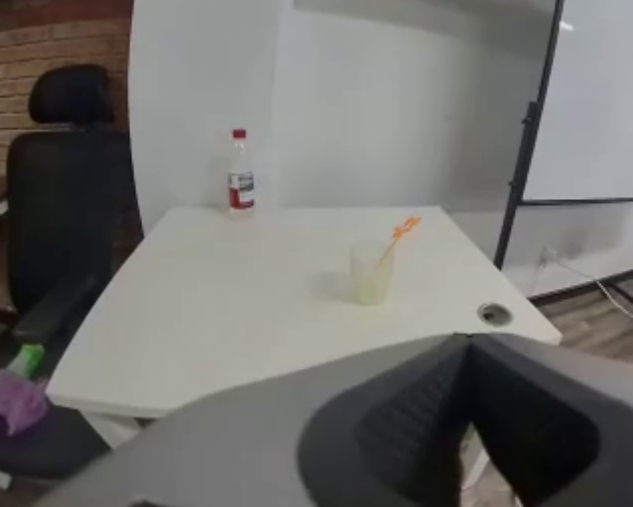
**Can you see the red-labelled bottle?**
Yes.

